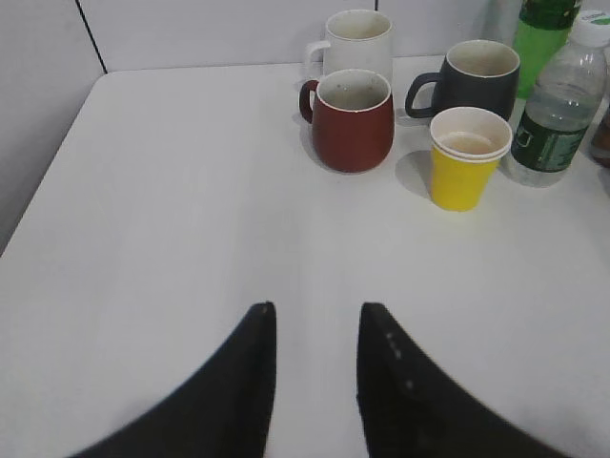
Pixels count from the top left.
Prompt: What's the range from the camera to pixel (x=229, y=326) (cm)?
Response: 38.6 cm from the camera.

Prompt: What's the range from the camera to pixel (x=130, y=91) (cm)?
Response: 63.4 cm from the camera.

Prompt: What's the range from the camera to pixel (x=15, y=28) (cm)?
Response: 51.5 cm from the camera.

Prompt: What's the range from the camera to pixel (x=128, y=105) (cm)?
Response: 61.2 cm from the camera.

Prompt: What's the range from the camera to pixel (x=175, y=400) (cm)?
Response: 7.5 cm from the camera.

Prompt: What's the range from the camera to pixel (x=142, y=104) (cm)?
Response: 61.2 cm from the camera.

